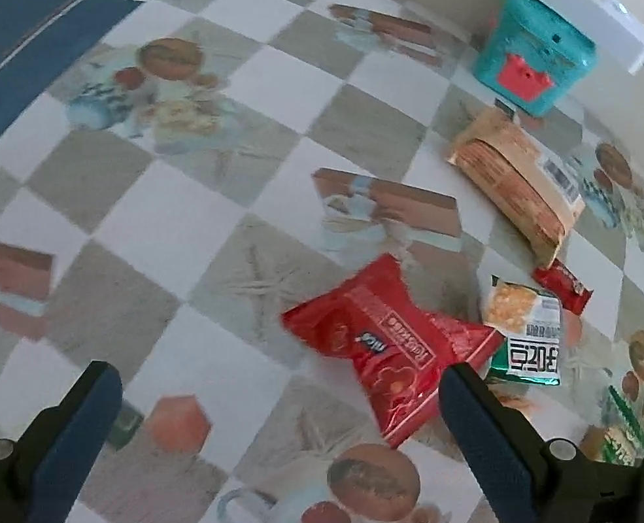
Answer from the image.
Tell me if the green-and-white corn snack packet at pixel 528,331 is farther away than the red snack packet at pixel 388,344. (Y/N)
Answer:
Y.
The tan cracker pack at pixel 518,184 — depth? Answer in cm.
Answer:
22.4 centimetres.
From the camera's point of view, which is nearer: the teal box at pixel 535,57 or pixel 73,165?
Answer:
Pixel 73,165.
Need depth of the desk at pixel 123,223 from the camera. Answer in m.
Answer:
0.201 metres.
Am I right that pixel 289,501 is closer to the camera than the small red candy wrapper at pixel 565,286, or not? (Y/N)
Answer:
Y.
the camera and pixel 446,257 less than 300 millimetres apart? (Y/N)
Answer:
Y.
